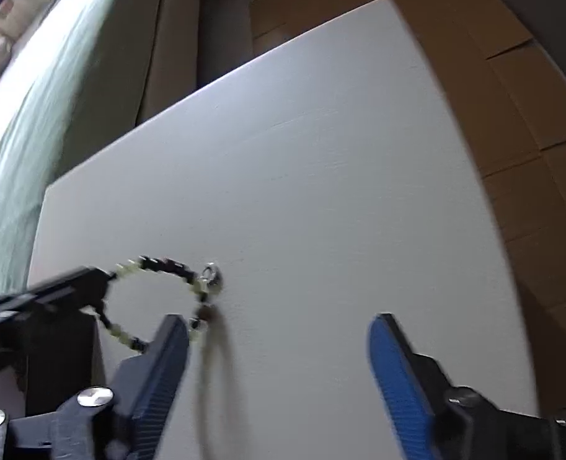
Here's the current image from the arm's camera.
Question: Next: the spot at (467, 244) or the spot at (351, 33), which is closer to the camera?
Answer: Measured from the camera, the closer of the spot at (467, 244) and the spot at (351, 33) is the spot at (467, 244).

Question: hey which is further back, the spot at (529, 248) or the spot at (105, 345)
Answer: Comparing the spot at (105, 345) and the spot at (529, 248), the more distant object is the spot at (529, 248).

Question: Measure the spot at (258, 109) to the spot at (351, 33), straight line. A rough figure will do.
Answer: The real-world distance between the spot at (258, 109) and the spot at (351, 33) is approximately 9 cm.

Question: Depth to the spot at (18, 31), please. A rough figure will do.
Answer: The distance from the camera to the spot at (18, 31) is 141 cm.

Question: Who's farther from the camera here, the spot at (258, 109) or the spot at (75, 124)?
Answer: Checking the spot at (258, 109) against the spot at (75, 124), the farther from the camera turns out to be the spot at (75, 124).

Question: In three-dimensional space, how far apart are the spot at (529, 248) and the spot at (75, 124)? A rough figure will do.
Answer: A straight line from the spot at (529, 248) to the spot at (75, 124) would be 74 cm long.

